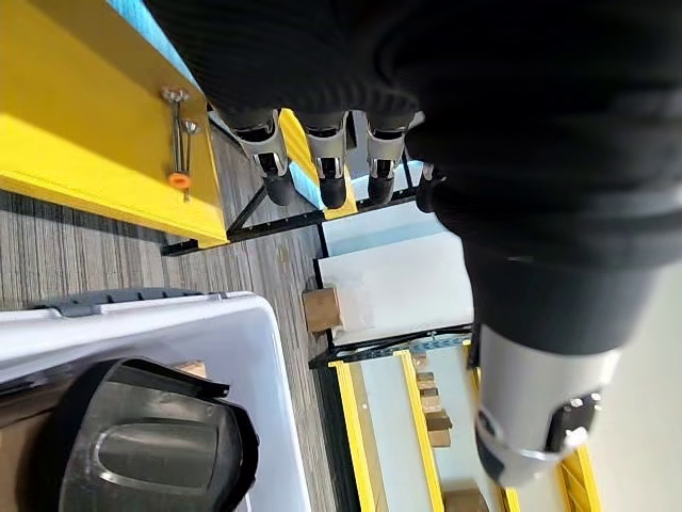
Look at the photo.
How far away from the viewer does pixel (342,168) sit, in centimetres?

The camera is 17.2 cm from pixel (342,168).

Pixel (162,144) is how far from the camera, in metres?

0.660 m.

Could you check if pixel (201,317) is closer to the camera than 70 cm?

yes

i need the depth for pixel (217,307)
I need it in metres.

Close to 0.319 m.

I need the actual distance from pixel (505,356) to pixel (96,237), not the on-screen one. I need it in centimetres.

About 77.9 cm, straight-line.

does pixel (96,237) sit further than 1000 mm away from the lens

no

